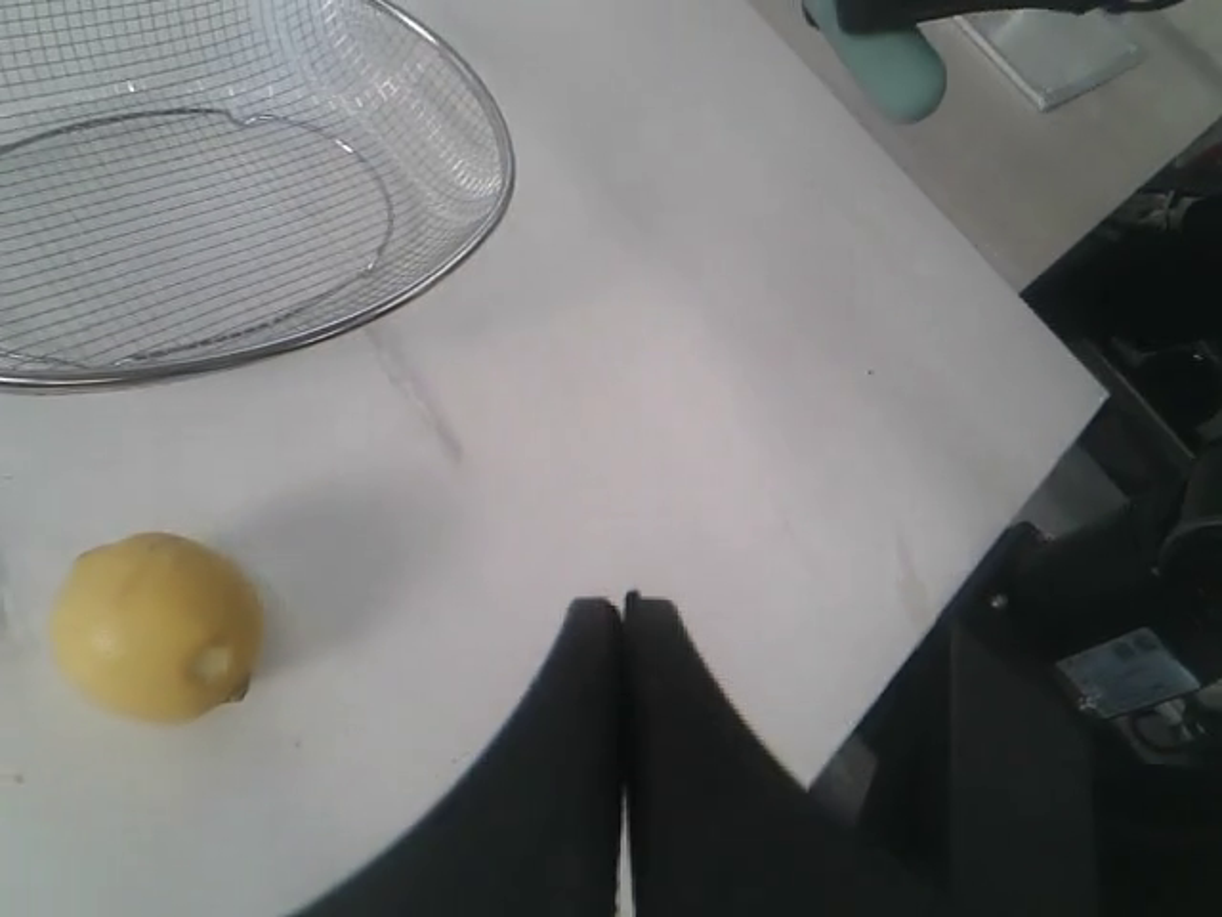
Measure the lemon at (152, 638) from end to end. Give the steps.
Actual size ≈ 5.4 cm
Edges: (128, 713), (186, 539)
Size in the image = √((186 − 128)² + (713 − 539)²) = 183 px
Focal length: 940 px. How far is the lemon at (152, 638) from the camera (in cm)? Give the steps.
Distance from the camera = focal length × actual size / size in the image = 940 × 5.4 / 183 = 27.7 cm
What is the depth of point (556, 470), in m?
0.446
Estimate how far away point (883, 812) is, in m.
0.422
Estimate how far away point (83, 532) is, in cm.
33.7
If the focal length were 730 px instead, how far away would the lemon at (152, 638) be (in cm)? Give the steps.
Distance from the camera = focal length × actual size / size in the image = 730 × 5.4 / 183 = 21.5 cm
